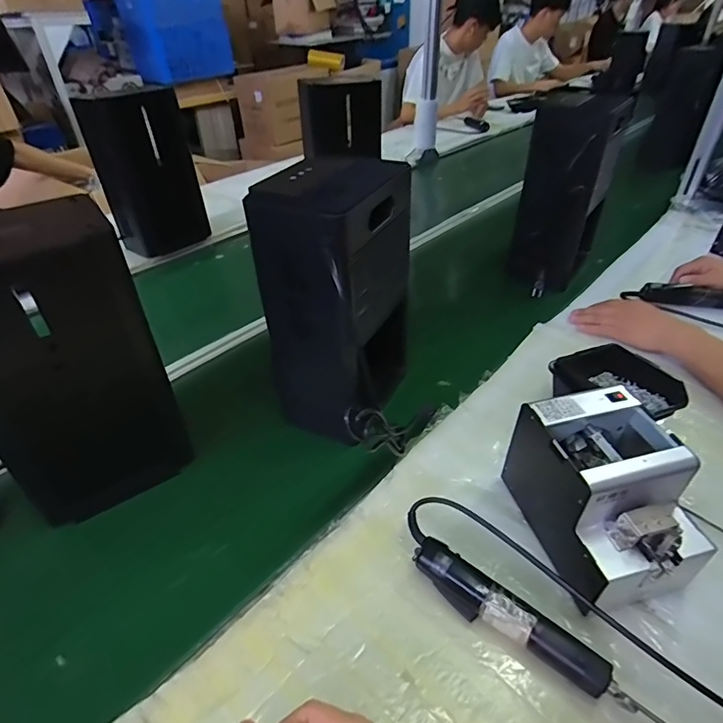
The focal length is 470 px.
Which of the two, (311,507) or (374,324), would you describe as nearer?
(374,324)

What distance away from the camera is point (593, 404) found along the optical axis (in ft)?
1.71

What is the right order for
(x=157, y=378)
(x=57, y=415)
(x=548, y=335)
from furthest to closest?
(x=548, y=335) → (x=157, y=378) → (x=57, y=415)

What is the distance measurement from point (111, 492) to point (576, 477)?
554 millimetres

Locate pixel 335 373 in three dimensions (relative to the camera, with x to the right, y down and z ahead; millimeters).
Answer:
(-34, 16, 613)

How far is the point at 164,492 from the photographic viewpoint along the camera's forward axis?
2.294ft

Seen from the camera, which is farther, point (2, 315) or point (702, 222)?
point (702, 222)

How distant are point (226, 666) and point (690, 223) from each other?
1345mm

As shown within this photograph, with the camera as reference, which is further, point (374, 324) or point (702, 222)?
point (702, 222)

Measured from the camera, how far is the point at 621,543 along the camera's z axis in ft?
1.50

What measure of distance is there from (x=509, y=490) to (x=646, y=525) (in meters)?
0.17

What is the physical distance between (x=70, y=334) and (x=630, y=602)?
2.117 feet

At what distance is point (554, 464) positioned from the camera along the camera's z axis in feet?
1.59

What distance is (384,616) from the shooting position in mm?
487

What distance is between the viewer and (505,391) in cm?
76.1

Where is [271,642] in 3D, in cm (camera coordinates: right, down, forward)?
(-9.0, 28.0, 47.0)

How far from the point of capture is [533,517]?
551mm

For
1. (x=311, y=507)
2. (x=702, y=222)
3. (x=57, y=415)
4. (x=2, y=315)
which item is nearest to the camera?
(x=2, y=315)

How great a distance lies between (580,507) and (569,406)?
0.364ft

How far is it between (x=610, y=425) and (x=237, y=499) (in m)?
0.54

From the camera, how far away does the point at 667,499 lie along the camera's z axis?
49.3 centimetres

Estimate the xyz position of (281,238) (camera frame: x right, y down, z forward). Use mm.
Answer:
(-90, -139, 531)

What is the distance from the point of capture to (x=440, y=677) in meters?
0.44
